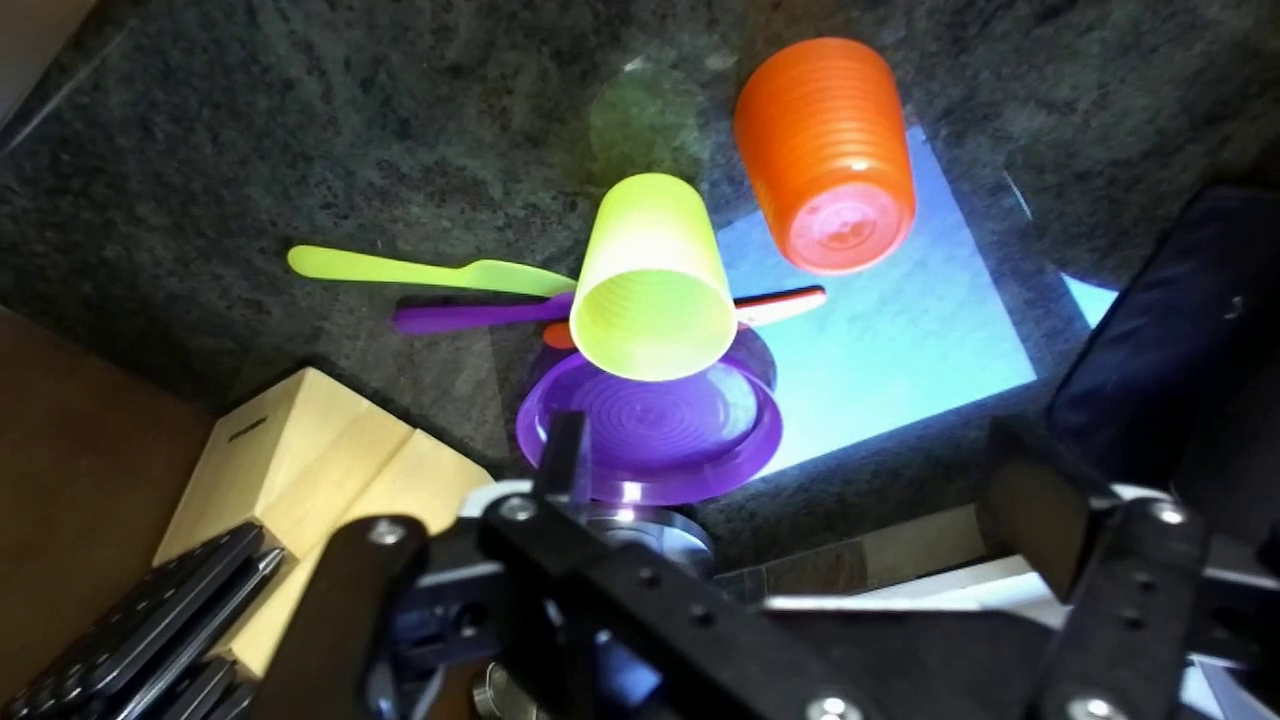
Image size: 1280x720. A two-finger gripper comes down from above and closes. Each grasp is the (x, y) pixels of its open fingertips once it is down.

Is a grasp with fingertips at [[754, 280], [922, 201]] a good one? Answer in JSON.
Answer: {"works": false, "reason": "slips"}

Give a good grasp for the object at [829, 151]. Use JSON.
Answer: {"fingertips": [[732, 200], [931, 134]]}

